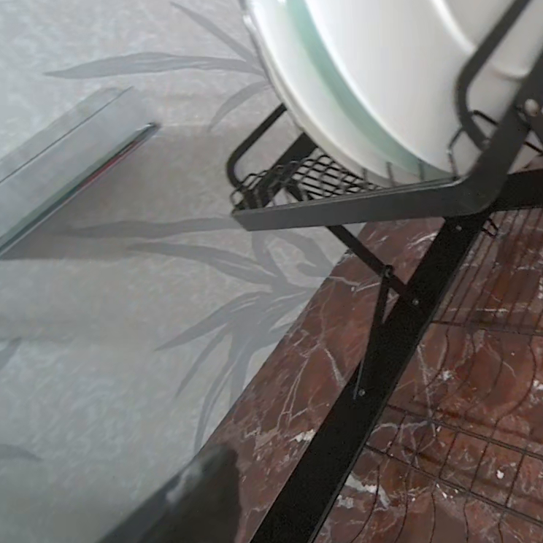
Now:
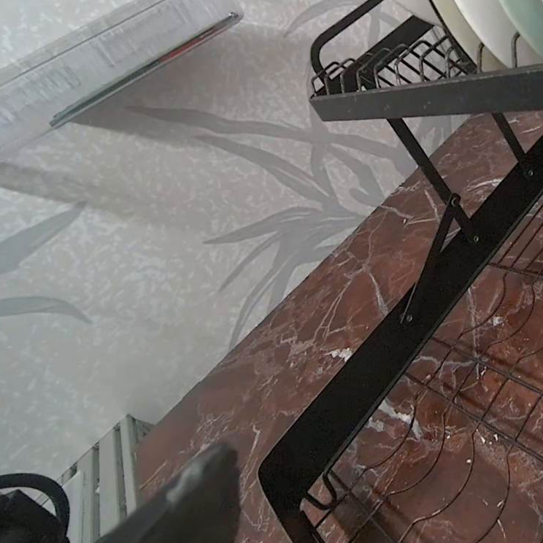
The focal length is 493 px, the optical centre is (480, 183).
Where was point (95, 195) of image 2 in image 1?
[30, 329]
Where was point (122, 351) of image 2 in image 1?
[80, 481]
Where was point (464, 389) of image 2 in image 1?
[423, 448]
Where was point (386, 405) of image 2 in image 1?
[353, 480]
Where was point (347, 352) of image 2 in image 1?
[310, 435]
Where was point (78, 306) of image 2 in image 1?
[25, 446]
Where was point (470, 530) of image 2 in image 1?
out of view
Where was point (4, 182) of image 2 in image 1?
out of view
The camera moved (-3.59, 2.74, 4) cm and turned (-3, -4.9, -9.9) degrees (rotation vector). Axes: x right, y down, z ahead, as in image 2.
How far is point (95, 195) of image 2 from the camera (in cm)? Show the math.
Match in image 1: (30, 329)
Lens distortion: small, but non-square pixels can throw off triangulation
Depth by eye ≈ 64.6 cm
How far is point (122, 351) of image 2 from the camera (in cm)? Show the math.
Match in image 1: (80, 481)
Lens distortion: small, but non-square pixels can throw off triangulation
Depth by eye ≈ 68.3 cm
